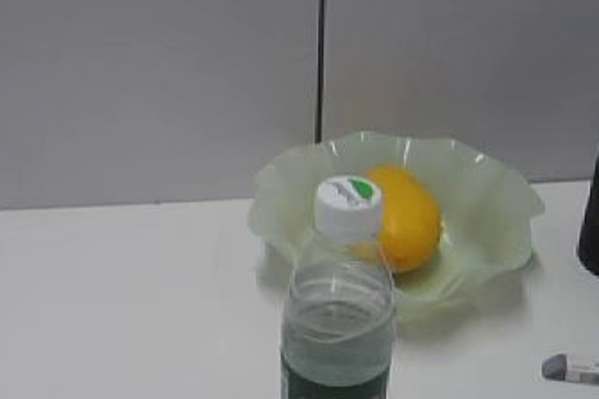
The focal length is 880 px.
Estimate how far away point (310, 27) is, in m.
0.657
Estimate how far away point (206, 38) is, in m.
0.655
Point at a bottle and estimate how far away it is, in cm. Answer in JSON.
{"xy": [340, 294], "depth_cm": 42.9}
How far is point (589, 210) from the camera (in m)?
0.655
